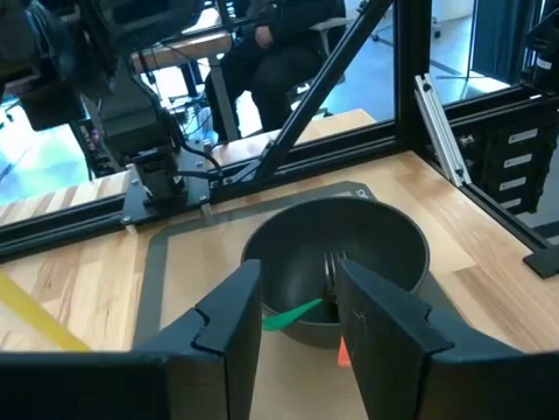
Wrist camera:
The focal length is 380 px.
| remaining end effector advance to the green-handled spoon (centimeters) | 12.4 |
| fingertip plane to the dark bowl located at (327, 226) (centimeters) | 25.1 |
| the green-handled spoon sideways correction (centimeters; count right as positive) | -0.4 |
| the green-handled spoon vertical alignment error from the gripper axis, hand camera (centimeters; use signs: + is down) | 10.5 |
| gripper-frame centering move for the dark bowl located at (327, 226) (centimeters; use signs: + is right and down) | (4.9, 8.4) |
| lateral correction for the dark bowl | right |
